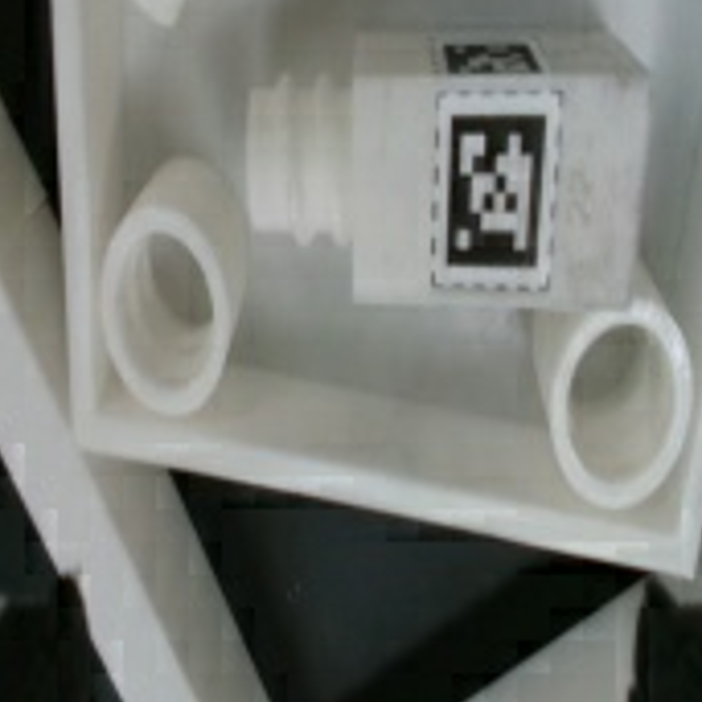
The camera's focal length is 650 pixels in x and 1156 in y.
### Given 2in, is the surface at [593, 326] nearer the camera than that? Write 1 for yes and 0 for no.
0

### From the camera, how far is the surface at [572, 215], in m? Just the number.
0.145

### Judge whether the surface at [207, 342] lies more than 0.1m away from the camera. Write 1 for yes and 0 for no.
1

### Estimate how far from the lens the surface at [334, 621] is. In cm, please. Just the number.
21.6

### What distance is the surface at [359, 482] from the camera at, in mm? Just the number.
172

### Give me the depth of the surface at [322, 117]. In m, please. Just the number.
0.152

